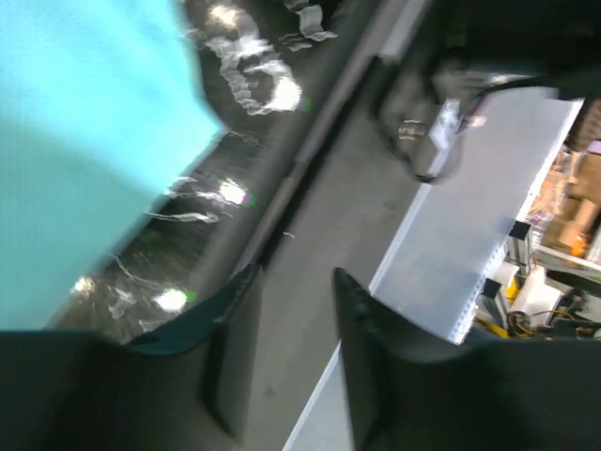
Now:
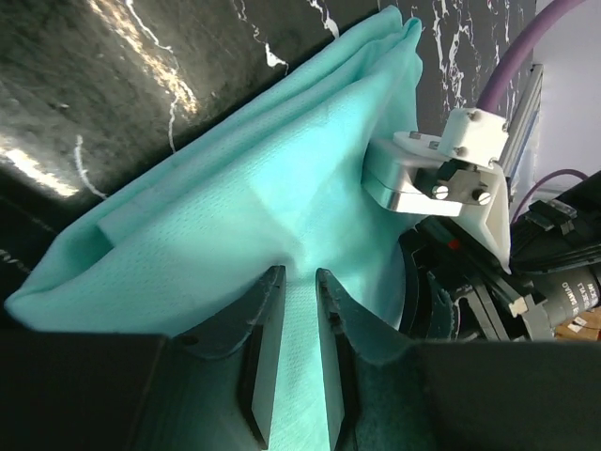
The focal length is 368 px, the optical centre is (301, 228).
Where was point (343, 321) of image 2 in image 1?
on the gripper
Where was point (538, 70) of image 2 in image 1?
out of view
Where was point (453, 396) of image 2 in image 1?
on the gripper
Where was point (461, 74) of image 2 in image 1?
out of view
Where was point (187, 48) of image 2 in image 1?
out of view
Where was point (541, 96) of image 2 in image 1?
out of view
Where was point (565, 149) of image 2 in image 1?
out of view
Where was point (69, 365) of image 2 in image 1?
on the gripper
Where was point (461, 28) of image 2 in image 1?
out of view
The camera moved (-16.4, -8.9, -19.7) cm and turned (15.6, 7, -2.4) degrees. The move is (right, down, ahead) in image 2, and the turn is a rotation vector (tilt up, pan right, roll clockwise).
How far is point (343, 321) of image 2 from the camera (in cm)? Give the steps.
Match in image 1: it moves with the camera, so can't triangulate
Estimated depth ~ 8.8 cm
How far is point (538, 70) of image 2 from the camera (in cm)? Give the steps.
Match in image 1: out of view, so can't triangulate
Estimated depth ~ 55.8 cm
